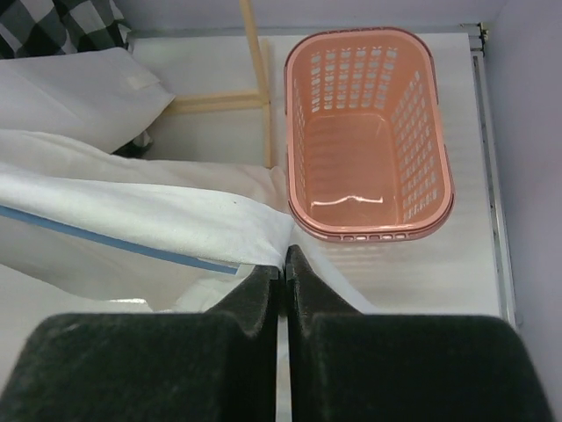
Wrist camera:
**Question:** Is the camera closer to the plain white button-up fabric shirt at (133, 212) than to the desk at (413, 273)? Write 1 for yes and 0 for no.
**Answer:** 1

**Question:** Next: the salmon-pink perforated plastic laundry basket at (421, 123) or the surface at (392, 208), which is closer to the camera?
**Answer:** The salmon-pink perforated plastic laundry basket at (421, 123) is the nearer one.

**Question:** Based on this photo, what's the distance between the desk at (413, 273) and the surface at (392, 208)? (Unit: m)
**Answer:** About 0.110 meters.

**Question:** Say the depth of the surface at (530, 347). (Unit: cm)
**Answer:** Looks like 50.5 centimeters.

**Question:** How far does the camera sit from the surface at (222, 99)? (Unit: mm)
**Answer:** That's 635 millimeters.

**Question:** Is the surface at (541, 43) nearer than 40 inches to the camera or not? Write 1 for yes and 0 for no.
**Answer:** 1

